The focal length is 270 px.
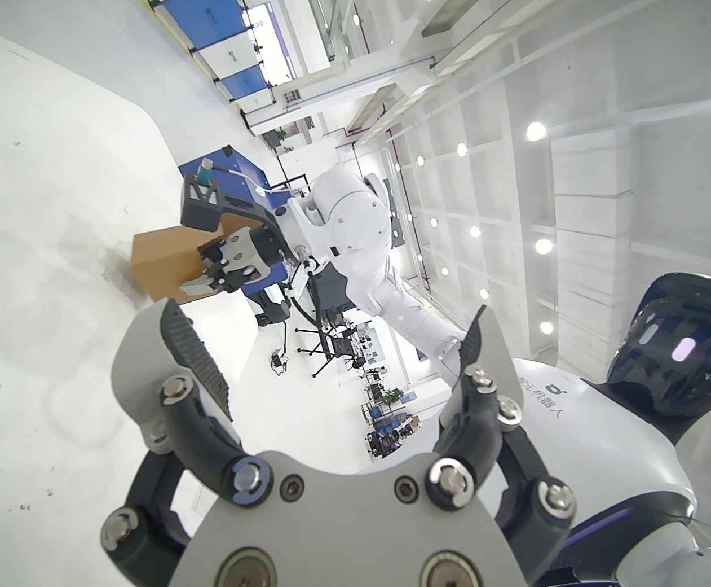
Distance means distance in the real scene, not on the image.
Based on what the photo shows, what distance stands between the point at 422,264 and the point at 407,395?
3295mm

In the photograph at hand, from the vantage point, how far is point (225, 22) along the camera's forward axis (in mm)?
3581

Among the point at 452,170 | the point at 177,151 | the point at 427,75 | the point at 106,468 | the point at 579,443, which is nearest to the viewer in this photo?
the point at 106,468

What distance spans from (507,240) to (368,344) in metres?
3.361

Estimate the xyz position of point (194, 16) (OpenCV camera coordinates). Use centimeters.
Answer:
(-213.2, -368.5, 328.2)

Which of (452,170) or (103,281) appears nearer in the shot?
(103,281)

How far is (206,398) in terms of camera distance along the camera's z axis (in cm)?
7.6

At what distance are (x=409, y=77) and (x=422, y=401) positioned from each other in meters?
6.262

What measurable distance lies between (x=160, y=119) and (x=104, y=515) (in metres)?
3.049

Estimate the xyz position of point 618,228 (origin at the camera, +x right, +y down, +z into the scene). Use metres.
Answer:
(3.056, -0.756, 3.041)

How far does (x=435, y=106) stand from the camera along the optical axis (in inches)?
202.52

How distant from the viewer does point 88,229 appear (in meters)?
0.315

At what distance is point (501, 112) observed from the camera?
12.500 feet

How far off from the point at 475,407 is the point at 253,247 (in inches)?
12.49

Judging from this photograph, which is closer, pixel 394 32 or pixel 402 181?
pixel 394 32

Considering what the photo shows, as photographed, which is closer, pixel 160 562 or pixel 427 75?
pixel 160 562

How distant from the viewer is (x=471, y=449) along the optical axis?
0.210ft

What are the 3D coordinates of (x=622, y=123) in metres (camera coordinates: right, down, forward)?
(2.651, -1.685, 2.518)

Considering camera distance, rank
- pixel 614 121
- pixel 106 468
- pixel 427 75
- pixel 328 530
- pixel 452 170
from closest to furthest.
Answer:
pixel 328 530
pixel 106 468
pixel 614 121
pixel 427 75
pixel 452 170

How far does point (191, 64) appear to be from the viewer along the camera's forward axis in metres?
3.795

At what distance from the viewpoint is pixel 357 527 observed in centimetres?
5.0

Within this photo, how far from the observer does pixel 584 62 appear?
8.558 ft

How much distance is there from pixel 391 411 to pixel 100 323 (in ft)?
20.302
